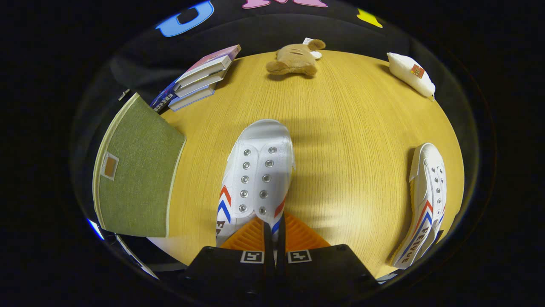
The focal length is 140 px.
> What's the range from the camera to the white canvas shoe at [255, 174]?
143 millimeters
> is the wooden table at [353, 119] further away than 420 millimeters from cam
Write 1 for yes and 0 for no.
0
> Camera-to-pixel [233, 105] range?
284 millimeters
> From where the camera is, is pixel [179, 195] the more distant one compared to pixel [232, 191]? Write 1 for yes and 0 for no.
1
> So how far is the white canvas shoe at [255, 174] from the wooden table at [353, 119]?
192 millimeters
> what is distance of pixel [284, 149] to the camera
149 millimeters
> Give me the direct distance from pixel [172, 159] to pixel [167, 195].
88 millimeters
